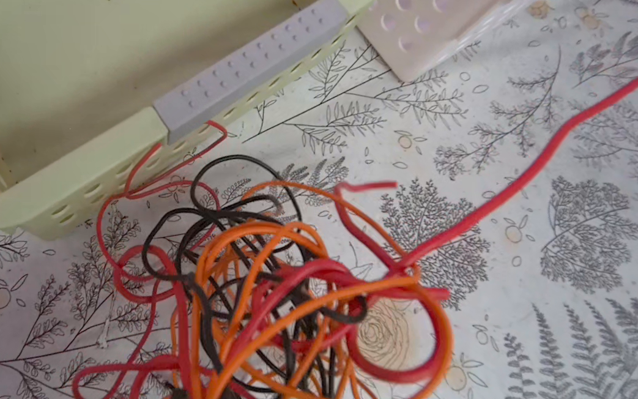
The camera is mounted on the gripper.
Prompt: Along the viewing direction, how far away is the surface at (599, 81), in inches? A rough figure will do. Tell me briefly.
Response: Roughly 13 inches from the viewpoint.

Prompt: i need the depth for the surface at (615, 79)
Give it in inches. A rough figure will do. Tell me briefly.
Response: The surface at (615, 79) sits about 13 inches away.

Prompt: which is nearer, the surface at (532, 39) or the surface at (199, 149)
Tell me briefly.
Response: The surface at (199, 149) is closer.

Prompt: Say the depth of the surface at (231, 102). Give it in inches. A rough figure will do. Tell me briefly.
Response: 5 inches from the camera.

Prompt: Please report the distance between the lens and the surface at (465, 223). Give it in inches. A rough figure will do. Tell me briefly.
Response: Somewhere near 10 inches.

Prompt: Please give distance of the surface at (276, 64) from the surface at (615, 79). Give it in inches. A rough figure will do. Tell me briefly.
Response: They're about 11 inches apart.

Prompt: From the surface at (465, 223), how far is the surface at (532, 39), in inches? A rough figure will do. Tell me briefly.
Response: About 6 inches.

